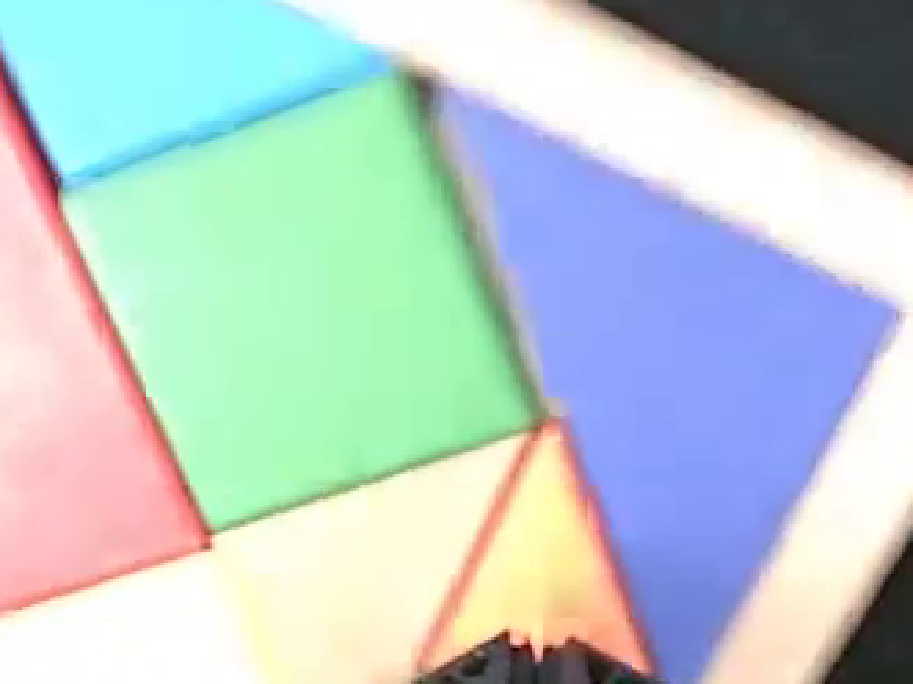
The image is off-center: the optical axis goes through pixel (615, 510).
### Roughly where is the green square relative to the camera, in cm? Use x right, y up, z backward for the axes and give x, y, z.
(-3.2, 1.9, -13.5)

